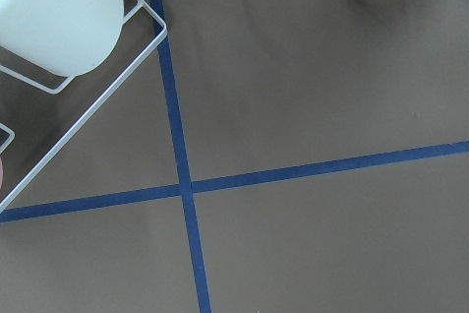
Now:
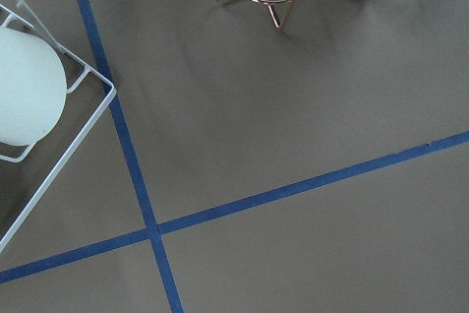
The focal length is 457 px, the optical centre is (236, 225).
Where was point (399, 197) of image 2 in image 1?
[446, 190]
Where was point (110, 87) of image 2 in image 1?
[162, 27]
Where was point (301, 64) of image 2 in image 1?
[367, 33]
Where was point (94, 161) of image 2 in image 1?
[134, 105]
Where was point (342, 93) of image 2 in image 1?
[405, 71]
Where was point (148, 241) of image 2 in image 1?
[180, 198]
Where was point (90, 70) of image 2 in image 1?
[143, 5]
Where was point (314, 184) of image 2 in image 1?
[360, 163]
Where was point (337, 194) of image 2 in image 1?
[382, 177]
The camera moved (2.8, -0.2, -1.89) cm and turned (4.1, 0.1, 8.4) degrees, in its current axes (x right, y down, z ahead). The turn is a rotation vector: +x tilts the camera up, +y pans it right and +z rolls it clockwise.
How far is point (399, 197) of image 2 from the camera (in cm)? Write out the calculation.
Same point in image 1: (446, 190)
Lens distortion: small
Corrected for the turn = (446, 190) rotated by (-4.1, -0.1, -8.4) degrees = (439, 193)
Shift in x = 439 - 399 = 40 px
Pixels from centre = 439 - 236 = 203 px
Depth = (focal length * move right - pixels from centre * move ahead) / shift = (457 * 2.8 - 203 * (-1.89)) / 40 = (1279.6 - (-383.67)) / 40 = 1663.27 / 40 = 41.6 cm
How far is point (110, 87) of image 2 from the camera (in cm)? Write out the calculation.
Same point in image 1: (162, 27)
Lens distortion: small
Corrected for the turn = (162, 27) rotated by (-4.1, -0.1, -8.4) degrees = (138, 77)
Shift in x = 138 - 110 = 28 px
Pixels from centre = 138 - 236 = -98 px
Depth = (focal length * move right - pixels from centre * move ahead) / shift = (457 * 2.8 - (-98) * (-1.89)) / 28 = (1279.6 - 185.22) / 28 = 1094.38 / 28 = 39.1 cm
